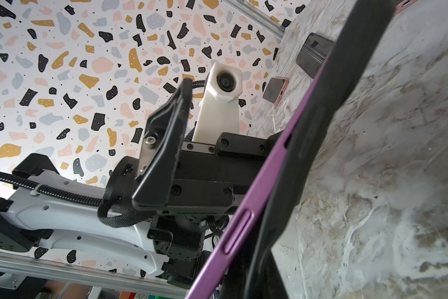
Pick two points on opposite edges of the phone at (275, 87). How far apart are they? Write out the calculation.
Real size ≈ 7.3 cm
Opposite edges: (269, 101), (280, 78)
Size in the image = sqrt((280 - 269)^2 + (101 - 78)^2) = 25 px
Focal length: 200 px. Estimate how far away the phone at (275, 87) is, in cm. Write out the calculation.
Distance from the camera = focal length * real size / size in the image = 200 * 7.3 / 25 = 58.4 cm
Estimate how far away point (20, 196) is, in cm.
24.0
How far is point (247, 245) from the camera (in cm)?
7.6
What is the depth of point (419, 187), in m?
0.174
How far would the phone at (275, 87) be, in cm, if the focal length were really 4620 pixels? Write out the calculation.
Distance from the camera = focal length * real size / size in the image = 4620 * 7.3 / 25 = 1349.0 cm
